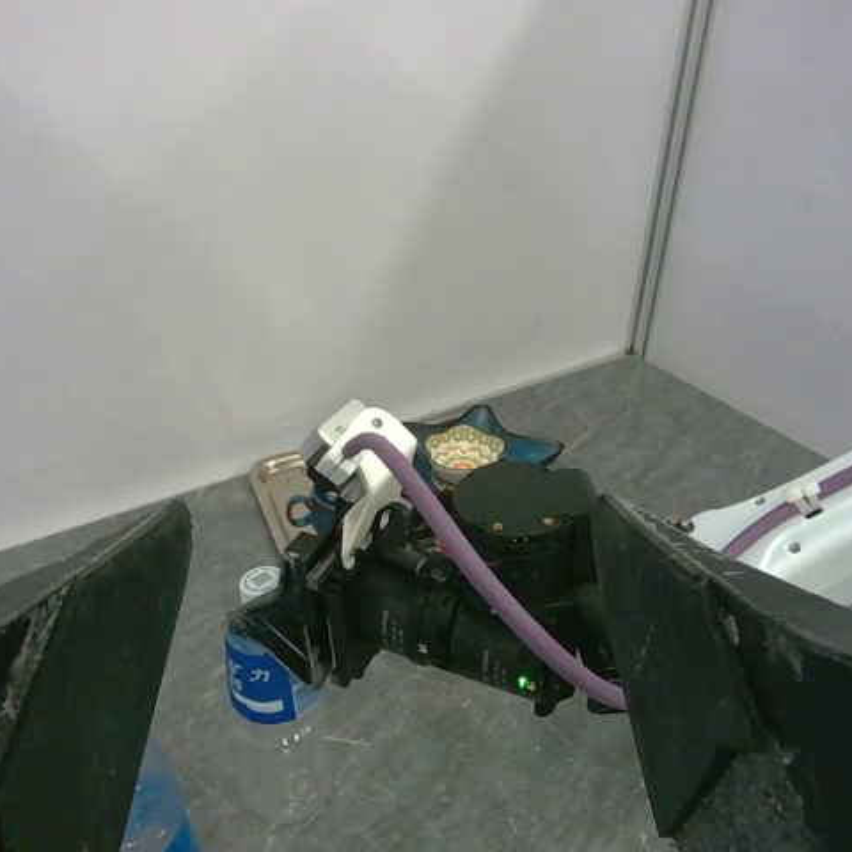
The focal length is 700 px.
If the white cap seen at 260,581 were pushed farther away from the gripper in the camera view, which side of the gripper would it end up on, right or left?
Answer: left
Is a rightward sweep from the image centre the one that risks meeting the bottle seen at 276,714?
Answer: no
